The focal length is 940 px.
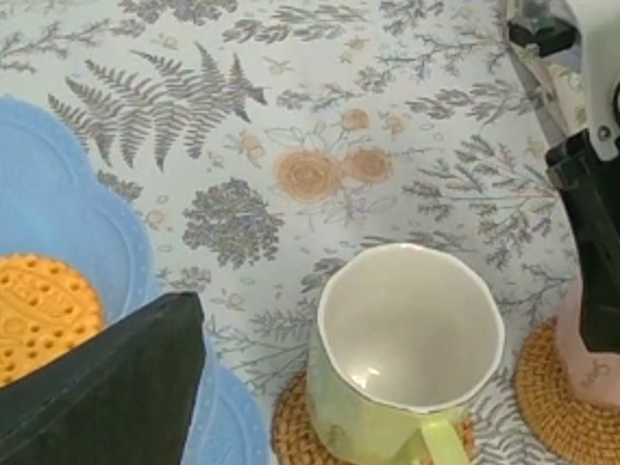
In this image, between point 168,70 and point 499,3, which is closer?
point 168,70

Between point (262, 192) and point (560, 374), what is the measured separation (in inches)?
8.30

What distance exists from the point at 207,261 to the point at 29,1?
238mm

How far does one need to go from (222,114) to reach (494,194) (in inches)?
7.27

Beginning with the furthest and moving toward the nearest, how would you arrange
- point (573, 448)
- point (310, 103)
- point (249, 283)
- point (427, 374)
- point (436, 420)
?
point (310, 103)
point (249, 283)
point (573, 448)
point (427, 374)
point (436, 420)

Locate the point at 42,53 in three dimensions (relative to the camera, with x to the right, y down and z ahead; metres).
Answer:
(-0.171, -0.117, 0.630)

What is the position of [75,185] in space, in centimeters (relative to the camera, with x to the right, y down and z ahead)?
(-7.6, -1.6, 32.1)

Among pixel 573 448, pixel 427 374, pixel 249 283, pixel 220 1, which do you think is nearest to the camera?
pixel 427 374

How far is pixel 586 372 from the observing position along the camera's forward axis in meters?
0.478

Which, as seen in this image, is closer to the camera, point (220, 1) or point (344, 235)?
point (344, 235)

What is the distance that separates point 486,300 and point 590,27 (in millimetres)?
136

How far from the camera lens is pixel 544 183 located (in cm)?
61.4

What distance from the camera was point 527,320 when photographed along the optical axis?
0.555 meters

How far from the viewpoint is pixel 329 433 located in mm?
451

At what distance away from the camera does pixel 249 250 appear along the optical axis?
1.847ft

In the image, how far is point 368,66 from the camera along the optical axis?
2.150 feet

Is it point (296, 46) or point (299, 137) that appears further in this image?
point (296, 46)

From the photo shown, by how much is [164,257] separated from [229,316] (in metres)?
0.053

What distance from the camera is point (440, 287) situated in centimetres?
43.9

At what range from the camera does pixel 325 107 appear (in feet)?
2.068

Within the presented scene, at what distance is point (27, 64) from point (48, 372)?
1.794 feet

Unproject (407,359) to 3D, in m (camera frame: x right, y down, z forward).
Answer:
(0.051, 0.065, 0.480)

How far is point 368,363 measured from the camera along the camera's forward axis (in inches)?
19.47
